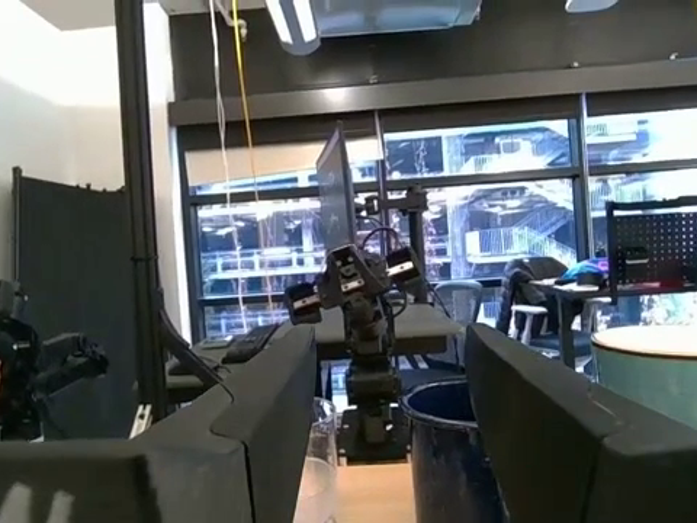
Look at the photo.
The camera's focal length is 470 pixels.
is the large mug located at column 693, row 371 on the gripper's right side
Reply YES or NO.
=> YES.
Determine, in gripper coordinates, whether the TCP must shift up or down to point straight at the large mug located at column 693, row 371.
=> Down.
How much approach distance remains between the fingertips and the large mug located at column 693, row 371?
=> 12.2 cm.
